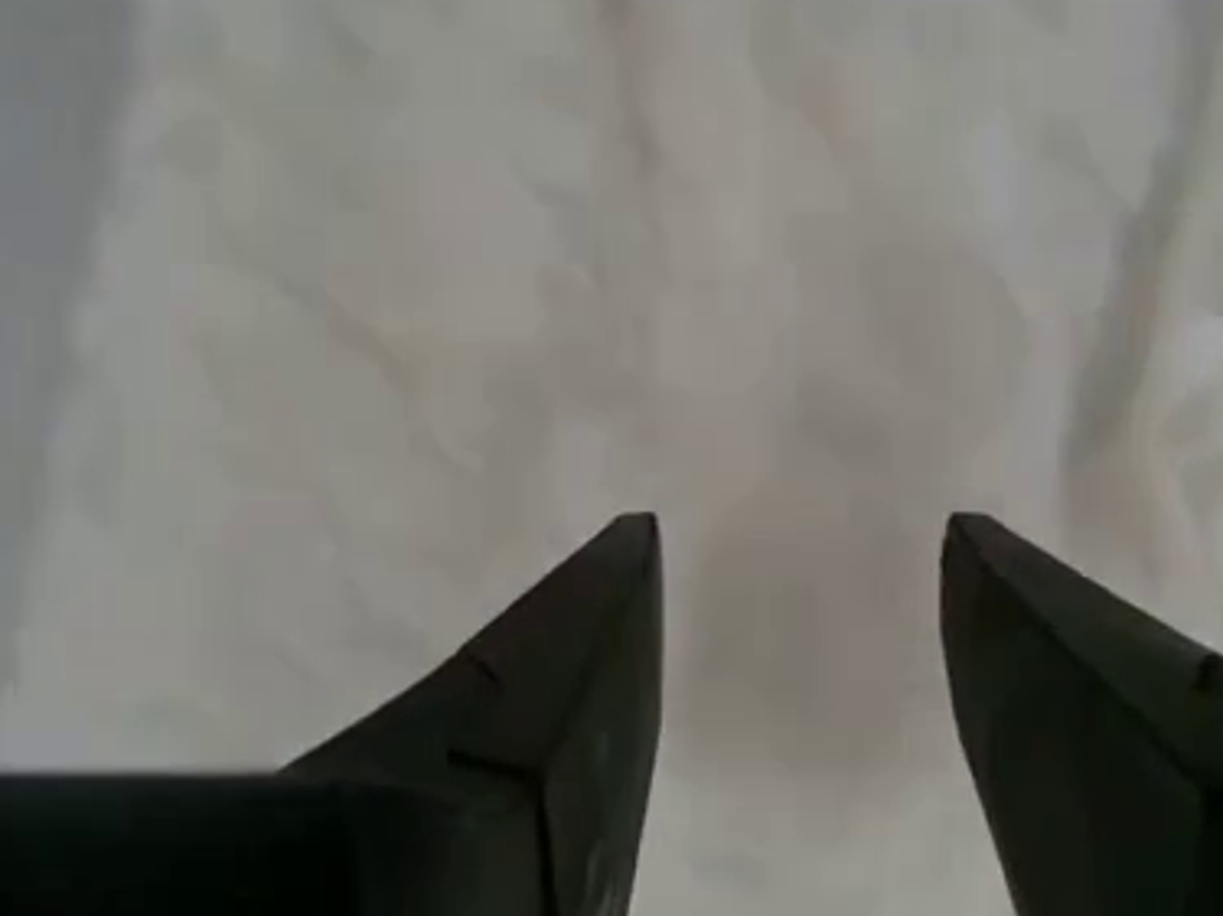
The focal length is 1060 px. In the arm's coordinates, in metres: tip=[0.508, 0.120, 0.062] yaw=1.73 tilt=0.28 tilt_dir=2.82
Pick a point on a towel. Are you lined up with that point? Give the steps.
Towel: pixel (953, 187)
Where the gripper would land: (724, 475)
Gap right in the picture ≈ 0.033 m
Gap up in the picture ≈ 0.041 m
Picture right, in the arm's axes = (cos(yaw), sin(yaw)) = (cos(1.73), sin(1.73)) = (-0.159, 0.987)
Picture up, in the arm's axes = (-sin(yaw), cos(yaw)) = (-0.987, -0.159)
Move = gap right · picture right + gap up · picture up = 0.033 · (-0.159, 0.987) + 0.041 · (-0.987, -0.159) = (-0.046, 0.026) m
Goal = tip + move = (0.508, 0.120) + (-0.046, 0.026) = (0.462, 0.146) m
Distance to move = √((-0.046)² + 0.026²) = 0.053 m
Lined up (within 0.02 m)? 0.053 ≥ 0.02, so no
